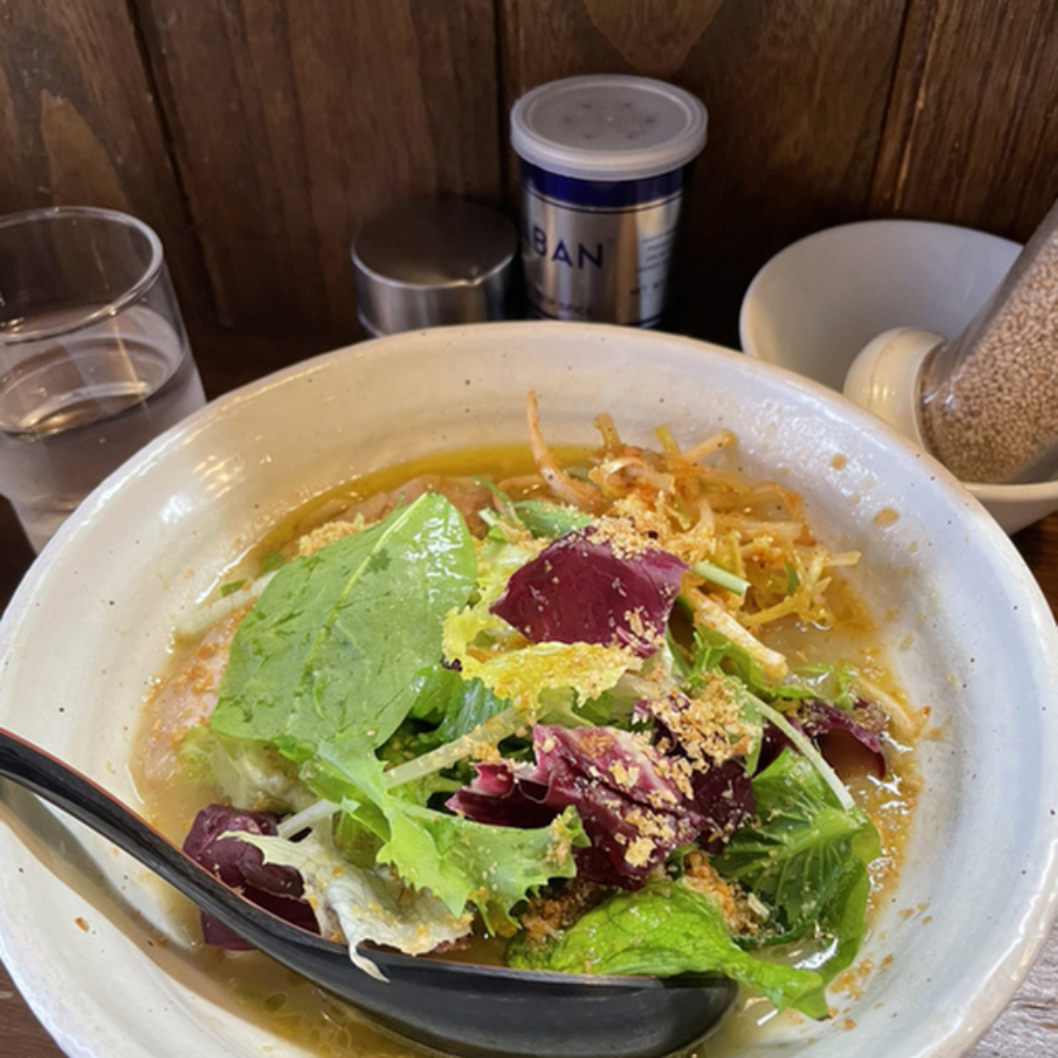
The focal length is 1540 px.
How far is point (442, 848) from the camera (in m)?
0.309
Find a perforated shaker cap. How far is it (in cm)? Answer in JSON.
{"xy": [609, 128], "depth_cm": 41.5}
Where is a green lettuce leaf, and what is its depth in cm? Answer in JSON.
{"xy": [670, 946], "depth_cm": 30.2}
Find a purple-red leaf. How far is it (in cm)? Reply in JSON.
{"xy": [597, 795], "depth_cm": 31.3}
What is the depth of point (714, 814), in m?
0.323
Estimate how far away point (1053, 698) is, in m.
0.323
